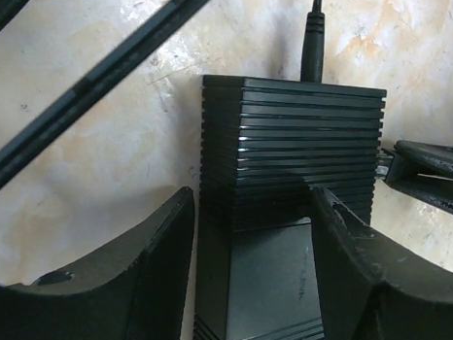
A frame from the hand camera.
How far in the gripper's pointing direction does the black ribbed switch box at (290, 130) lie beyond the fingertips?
0.5 in
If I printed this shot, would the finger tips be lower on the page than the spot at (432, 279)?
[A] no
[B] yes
A
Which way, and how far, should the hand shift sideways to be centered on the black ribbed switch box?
Right 0.5 in
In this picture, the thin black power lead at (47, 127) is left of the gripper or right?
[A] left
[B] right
A
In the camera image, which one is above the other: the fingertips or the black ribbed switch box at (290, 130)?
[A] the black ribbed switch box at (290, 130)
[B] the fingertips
A
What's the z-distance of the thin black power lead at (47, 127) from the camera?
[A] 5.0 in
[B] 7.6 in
A
